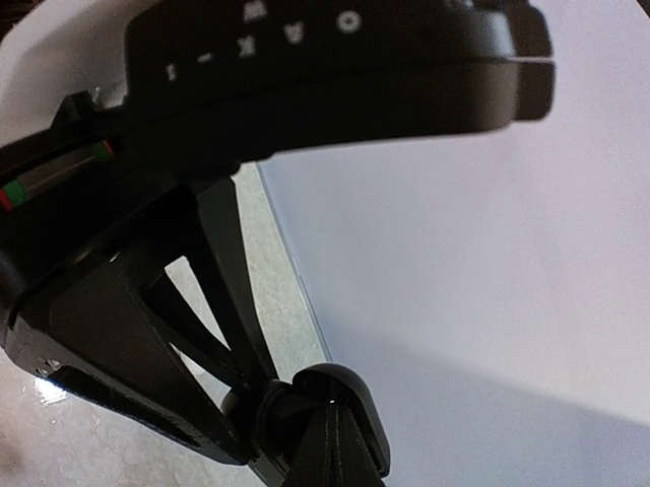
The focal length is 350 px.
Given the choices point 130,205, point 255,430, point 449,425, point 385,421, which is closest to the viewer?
point 130,205

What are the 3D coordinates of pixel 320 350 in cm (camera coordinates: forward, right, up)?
(71.0, -1.3, -23.0)

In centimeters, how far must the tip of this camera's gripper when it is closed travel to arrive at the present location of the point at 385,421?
71.5

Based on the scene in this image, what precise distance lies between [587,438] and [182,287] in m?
0.829

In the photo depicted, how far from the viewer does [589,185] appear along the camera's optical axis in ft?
1.610

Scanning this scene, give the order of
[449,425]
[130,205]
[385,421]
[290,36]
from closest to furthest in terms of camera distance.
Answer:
[290,36]
[130,205]
[449,425]
[385,421]

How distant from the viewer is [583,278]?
0.506 meters

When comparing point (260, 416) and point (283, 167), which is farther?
point (283, 167)

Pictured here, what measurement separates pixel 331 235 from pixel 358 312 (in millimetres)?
172

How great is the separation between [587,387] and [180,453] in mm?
711

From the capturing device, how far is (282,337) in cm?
63.0

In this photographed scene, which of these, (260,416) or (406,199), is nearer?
(260,416)

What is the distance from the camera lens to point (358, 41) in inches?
1.09

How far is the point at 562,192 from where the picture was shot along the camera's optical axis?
51.7 centimetres

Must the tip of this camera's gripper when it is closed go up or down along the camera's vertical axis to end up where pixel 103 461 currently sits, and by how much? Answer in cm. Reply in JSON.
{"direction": "down", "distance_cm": 19.1}

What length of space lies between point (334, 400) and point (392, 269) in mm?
595

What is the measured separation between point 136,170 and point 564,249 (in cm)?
65.3

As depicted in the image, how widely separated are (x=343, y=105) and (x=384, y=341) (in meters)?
0.706

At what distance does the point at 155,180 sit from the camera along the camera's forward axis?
0.071m

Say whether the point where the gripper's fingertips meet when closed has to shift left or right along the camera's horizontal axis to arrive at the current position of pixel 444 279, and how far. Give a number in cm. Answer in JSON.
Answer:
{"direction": "right", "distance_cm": 22.2}

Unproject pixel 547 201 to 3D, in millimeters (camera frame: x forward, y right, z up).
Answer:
(531, 396, 73)

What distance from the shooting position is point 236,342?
0.101 metres

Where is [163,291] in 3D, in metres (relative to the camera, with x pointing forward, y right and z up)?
(0.113, -0.058, -0.018)

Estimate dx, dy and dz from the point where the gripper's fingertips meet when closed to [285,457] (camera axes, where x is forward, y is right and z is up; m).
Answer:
(-0.004, -0.013, -0.011)

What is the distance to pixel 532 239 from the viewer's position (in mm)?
550

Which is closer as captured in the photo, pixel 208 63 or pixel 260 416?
pixel 208 63

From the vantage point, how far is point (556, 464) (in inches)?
20.66
